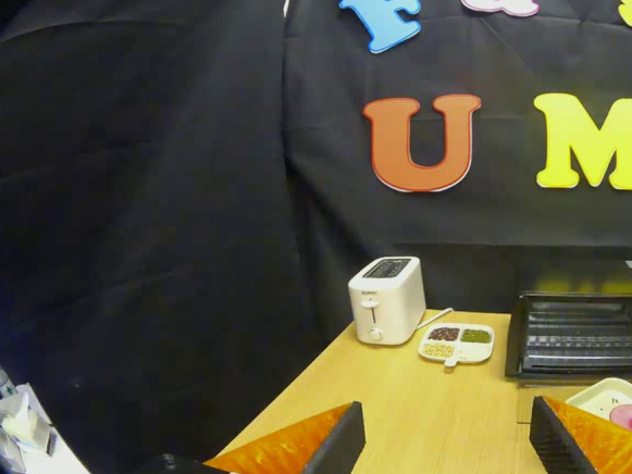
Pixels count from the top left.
How far do you reckon the surface at x=338, y=333 is from the black electric oven seen at x=596, y=335? (in centimeters) Tell me briefly.

roughly 77.5 cm

the depth at the surface at x=338, y=333? (in centimeters) Tell me briefly.

Looks like 108.4 cm.

What's the range from the camera to the black electric oven seen at x=596, y=335? (in centimeters) Answer in a sentence.

The black electric oven seen at x=596, y=335 sits about 46.7 cm away.

Check: the white toaster seen at x=386, y=299 nearer than 90 cm to camera?

yep

depth from camera for the surface at x=268, y=252
(in centimeters) Answer in a sentence.

I'd estimate 95.4 cm.

Could you check if the surface at x=248, y=194 is closer to the camera than 180 cm?

yep

Estimate how far the white toaster seen at x=386, y=299 lies from the surface at x=268, y=252 in the physical scene. (in centimeters) Tell me briefly.

~40.0 cm

